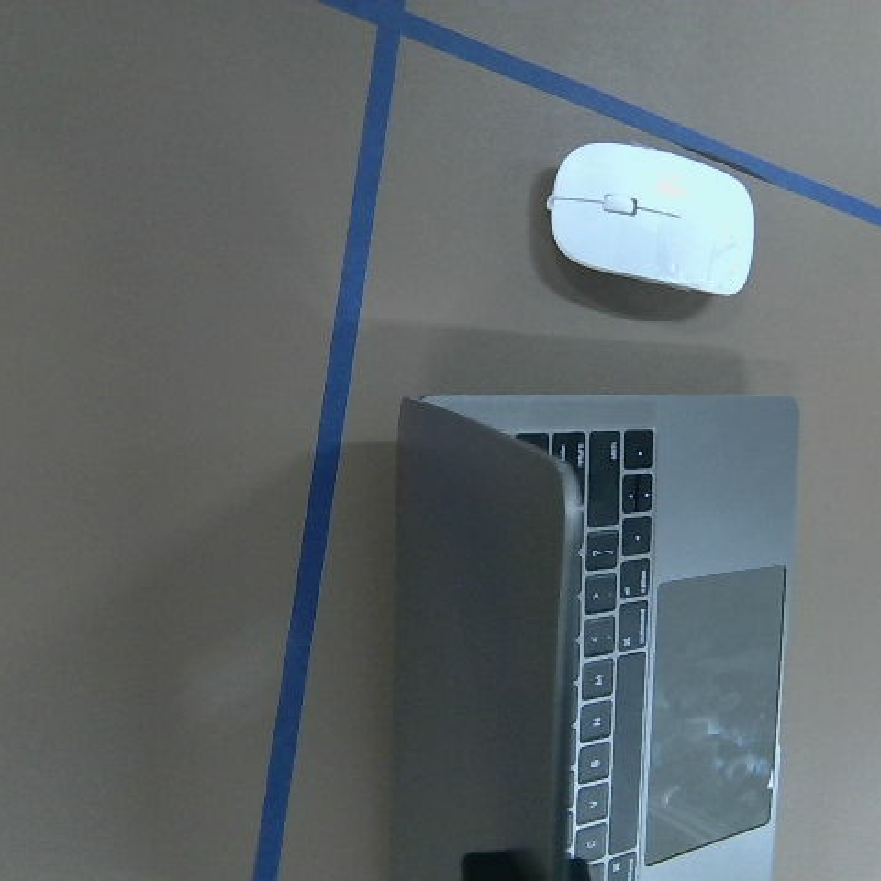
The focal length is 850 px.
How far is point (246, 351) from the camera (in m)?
0.33
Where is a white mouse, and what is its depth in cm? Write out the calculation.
Pixel: (639, 211)
Opposite edges: (639, 278), (666, 153)
Apparent size = √((666 − 639)² + (278 − 153)²) = 128 px
True size ≈ 5.8 cm
Distance = focal length × true size ÷ apparent size = 850 × 5.8 ÷ 128 = 38.5 cm
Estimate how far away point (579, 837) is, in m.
0.33
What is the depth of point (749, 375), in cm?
44.4
